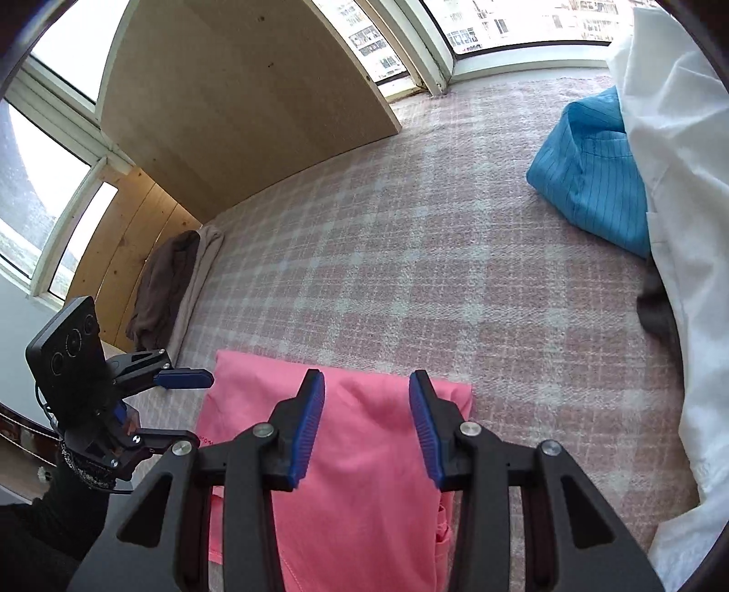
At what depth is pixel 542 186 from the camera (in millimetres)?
143

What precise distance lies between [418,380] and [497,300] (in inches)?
3.25

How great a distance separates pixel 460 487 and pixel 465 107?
34.6 centimetres

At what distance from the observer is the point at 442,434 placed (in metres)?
0.078

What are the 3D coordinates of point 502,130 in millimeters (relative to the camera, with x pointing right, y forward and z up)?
(133, 210, 168)

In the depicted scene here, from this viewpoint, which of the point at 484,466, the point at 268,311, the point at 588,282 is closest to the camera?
the point at 484,466

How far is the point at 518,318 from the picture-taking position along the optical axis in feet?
0.478

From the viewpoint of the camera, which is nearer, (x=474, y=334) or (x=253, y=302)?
(x=474, y=334)

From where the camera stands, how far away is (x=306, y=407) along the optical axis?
9.4cm

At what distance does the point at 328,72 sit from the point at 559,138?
236mm

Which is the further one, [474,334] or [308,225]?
[308,225]

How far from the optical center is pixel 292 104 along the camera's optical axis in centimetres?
26.9

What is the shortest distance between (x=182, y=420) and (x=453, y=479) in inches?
16.02

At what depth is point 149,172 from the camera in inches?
17.77

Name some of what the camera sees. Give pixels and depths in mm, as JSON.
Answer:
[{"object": "pink shirt", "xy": [364, 501], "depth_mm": 125}, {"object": "wooden panel", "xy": [246, 104], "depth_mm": 277}, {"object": "checked blanket", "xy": [410, 255], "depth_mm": 210}]

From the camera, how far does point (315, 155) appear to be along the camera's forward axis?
34.2 centimetres

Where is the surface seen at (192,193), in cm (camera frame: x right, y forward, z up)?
(-37.9, 49.5, 24.2)

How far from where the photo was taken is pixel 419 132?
26.9 centimetres
